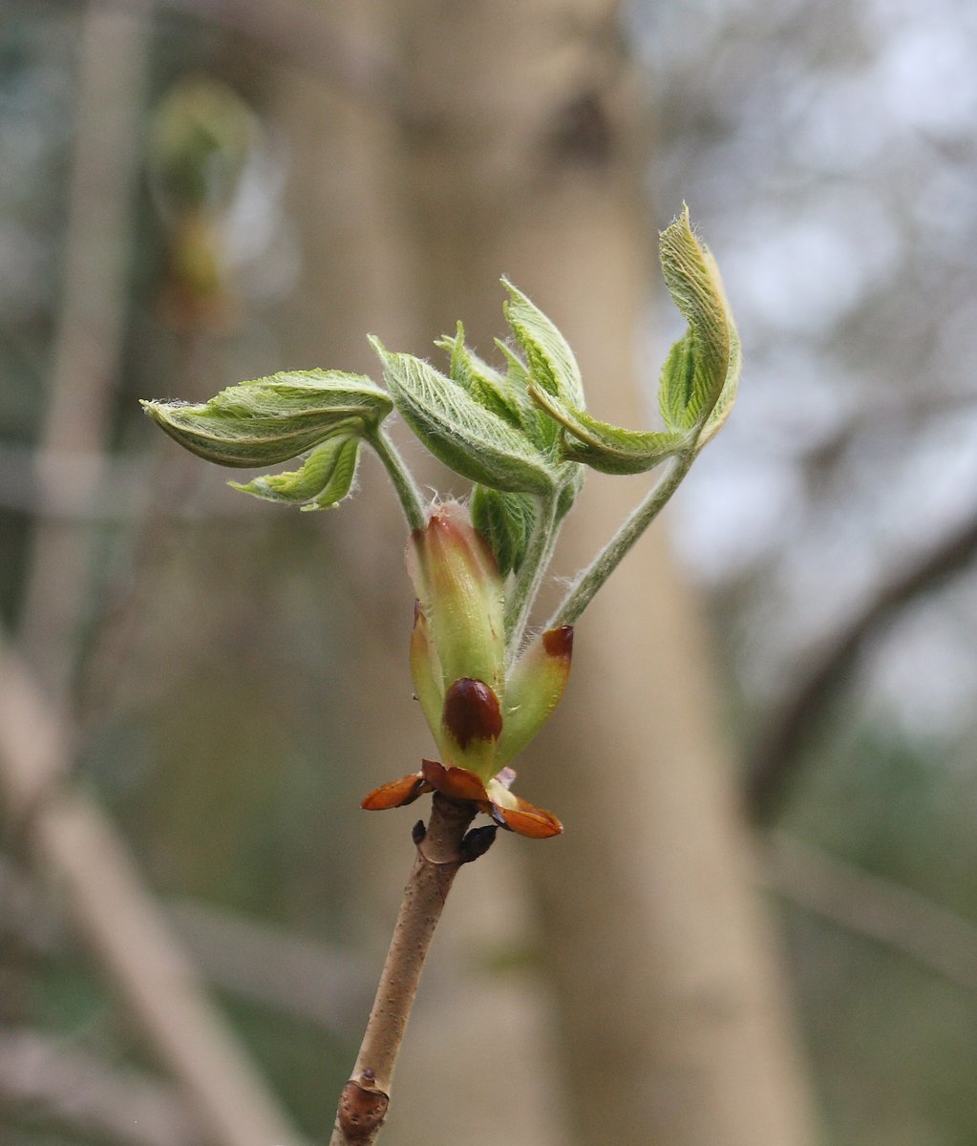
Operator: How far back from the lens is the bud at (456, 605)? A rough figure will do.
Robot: About 9 inches
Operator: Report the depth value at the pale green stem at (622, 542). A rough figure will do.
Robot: About 9 inches
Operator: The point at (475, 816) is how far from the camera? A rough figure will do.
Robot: About 9 inches
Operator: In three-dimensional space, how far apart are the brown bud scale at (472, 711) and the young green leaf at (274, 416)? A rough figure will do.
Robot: About 2 inches
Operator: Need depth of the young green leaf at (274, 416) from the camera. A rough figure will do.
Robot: About 9 inches
